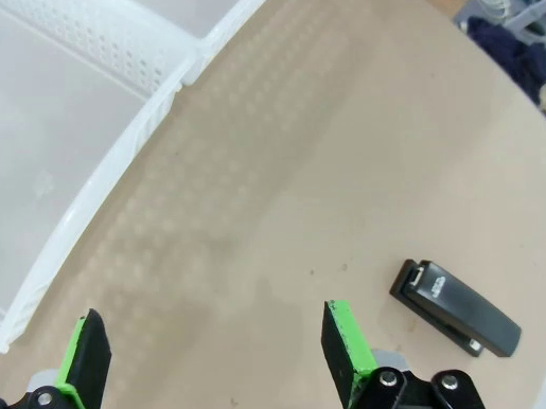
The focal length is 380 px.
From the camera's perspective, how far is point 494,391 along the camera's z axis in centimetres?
30.2

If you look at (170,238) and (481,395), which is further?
(481,395)

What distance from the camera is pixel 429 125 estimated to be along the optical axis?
0.32 meters

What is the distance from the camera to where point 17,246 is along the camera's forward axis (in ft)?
0.70

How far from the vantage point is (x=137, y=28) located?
0.20 meters

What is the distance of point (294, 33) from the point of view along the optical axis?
301 mm

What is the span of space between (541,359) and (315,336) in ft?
0.95

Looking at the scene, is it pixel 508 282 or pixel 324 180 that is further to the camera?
pixel 508 282

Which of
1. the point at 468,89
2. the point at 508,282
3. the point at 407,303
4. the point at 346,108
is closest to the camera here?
the point at 407,303

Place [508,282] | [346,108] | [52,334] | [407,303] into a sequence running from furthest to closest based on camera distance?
[508,282] > [346,108] > [407,303] > [52,334]

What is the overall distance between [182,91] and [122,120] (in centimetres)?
4.9

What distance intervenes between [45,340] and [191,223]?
130 millimetres

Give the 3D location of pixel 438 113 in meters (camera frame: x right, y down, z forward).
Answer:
(0.155, -0.086, 0.330)

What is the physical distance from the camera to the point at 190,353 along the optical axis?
9.37 inches

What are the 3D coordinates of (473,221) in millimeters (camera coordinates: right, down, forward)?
(185, 14, 321)

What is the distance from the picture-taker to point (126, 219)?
0.24 metres

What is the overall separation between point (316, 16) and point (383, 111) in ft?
0.34

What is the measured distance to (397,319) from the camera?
0.28 metres

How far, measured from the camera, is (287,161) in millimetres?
279

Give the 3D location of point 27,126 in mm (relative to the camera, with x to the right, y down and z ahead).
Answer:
(-172, -57, 228)

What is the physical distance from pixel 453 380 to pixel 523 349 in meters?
0.32

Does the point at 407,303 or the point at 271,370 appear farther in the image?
the point at 407,303
